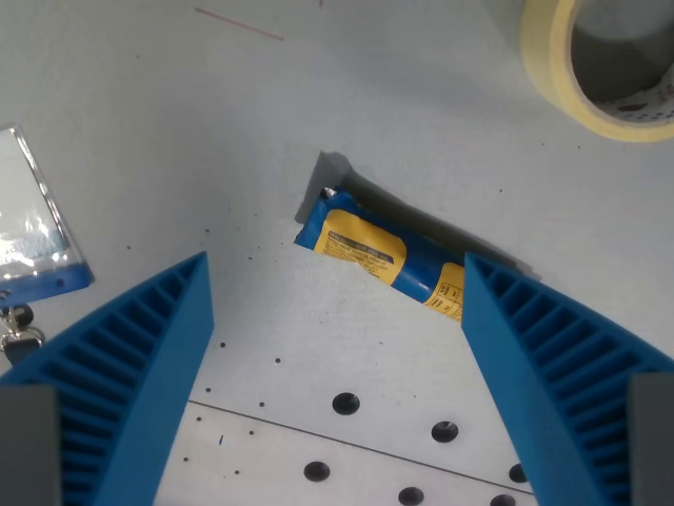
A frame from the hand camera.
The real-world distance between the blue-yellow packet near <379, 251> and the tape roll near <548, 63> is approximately 12.2 cm.
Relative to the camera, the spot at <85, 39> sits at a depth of 32.3 cm.
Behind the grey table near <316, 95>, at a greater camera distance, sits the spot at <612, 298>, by 5.5 cm.
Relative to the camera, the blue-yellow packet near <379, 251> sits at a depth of 34.1 cm.
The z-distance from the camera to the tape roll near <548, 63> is 29.5 cm.
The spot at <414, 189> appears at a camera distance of 35.9 cm.
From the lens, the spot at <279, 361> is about 40.9 cm away.
